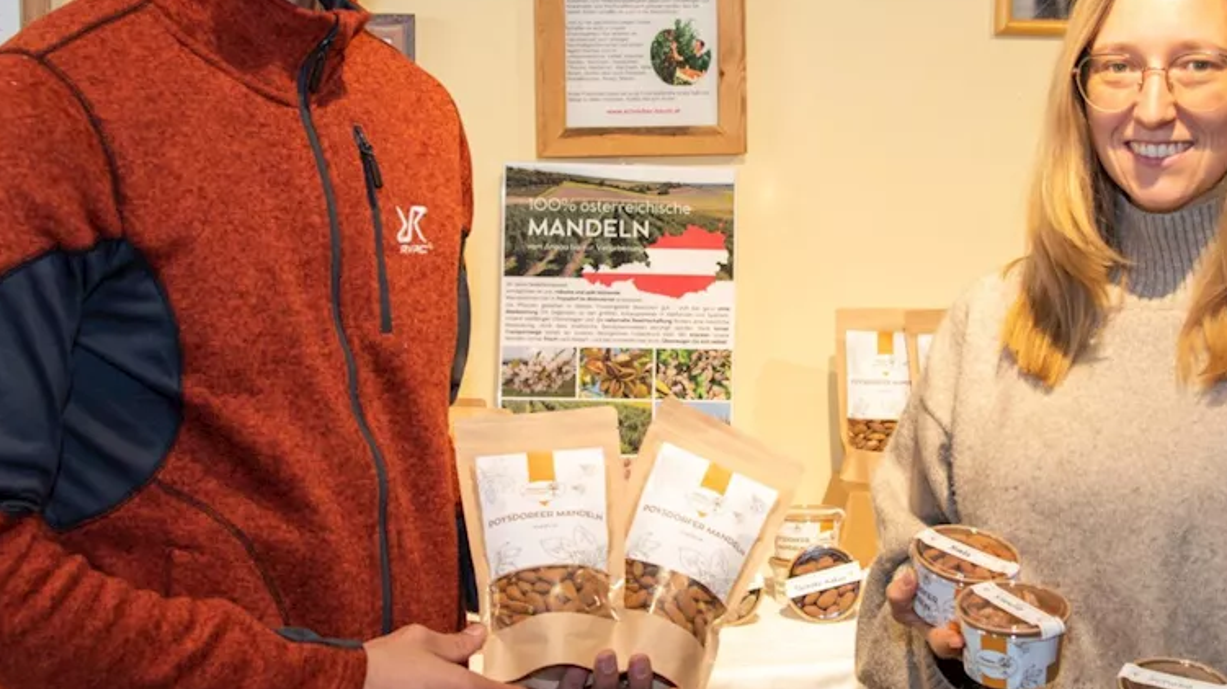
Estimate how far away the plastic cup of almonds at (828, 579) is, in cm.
190.6
